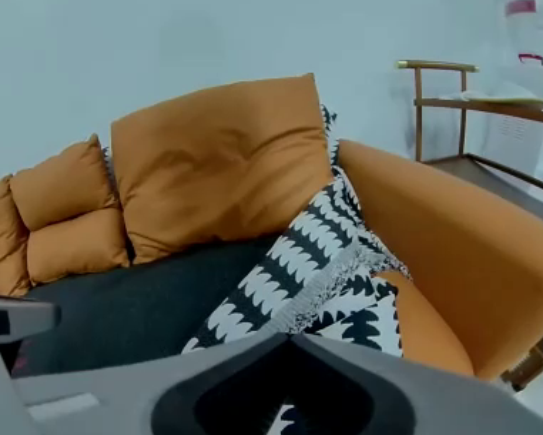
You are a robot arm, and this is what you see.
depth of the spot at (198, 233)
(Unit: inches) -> The spot at (198, 233) sits about 17.7 in away.
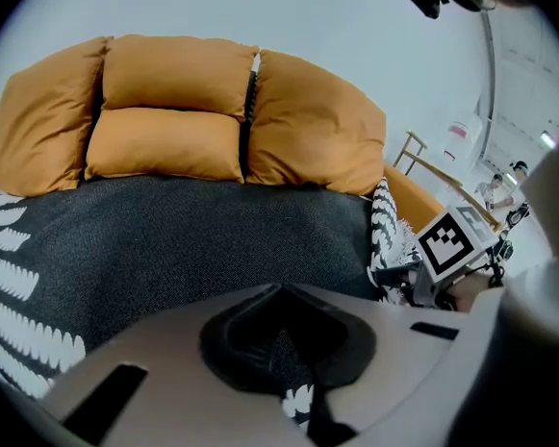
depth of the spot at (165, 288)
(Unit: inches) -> The spot at (165, 288) sits about 5.1 in away.
